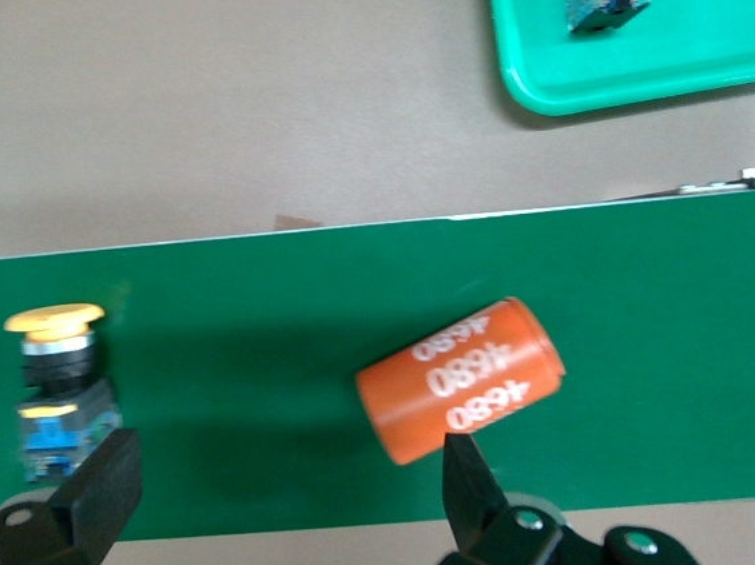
To tow the green tray at (688, 43) closer to the centre of the photo, which side of it should the rope be tied to, left or right?
Options: right | left

left

Suppose the left side of the image were blacked out. Would the orange cylinder at (492, 363) be hidden?
Options: yes | no

no

Does hugging the left side of the frame give less or more clearance from the green tray at (688, 43) than hugging the right side?
Options: less | more

more

